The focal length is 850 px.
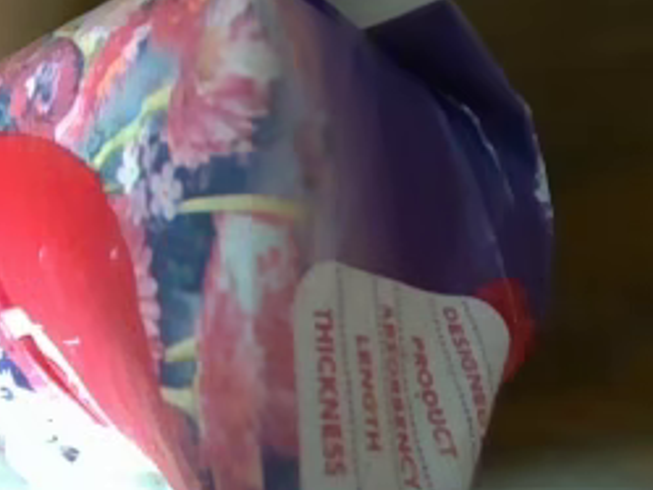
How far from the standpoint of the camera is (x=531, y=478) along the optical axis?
0.170 meters

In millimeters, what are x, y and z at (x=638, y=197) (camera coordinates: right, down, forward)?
(57, -9, 158)

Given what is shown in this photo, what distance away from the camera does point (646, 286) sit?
16.0 cm

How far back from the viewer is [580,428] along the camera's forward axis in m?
0.167

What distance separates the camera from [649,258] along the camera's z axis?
159mm

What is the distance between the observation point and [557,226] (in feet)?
0.534

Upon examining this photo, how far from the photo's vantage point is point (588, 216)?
161 mm

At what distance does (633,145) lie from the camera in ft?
0.517

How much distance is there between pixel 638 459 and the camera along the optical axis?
16.4cm

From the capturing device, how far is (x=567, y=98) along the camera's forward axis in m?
0.160
